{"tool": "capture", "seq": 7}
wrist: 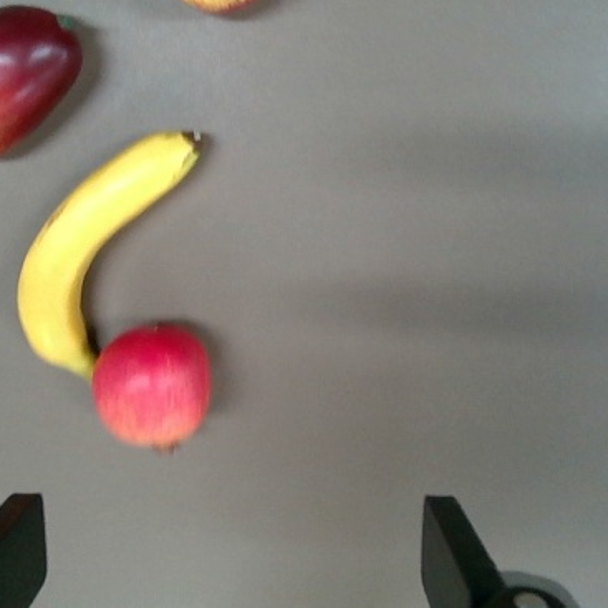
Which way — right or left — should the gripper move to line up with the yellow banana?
left

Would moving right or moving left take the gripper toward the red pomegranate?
left

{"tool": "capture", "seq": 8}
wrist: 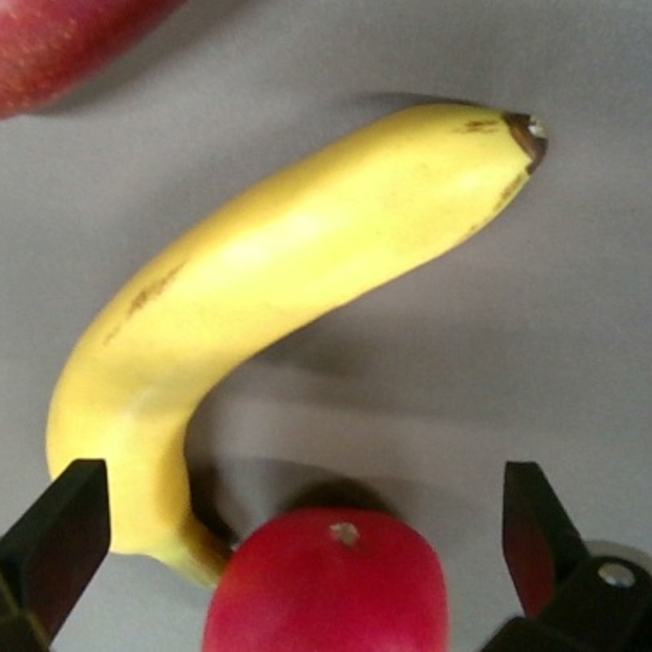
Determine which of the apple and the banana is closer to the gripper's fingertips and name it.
apple

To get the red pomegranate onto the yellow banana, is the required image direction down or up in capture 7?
up

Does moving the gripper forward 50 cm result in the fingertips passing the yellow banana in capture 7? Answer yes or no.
Yes.

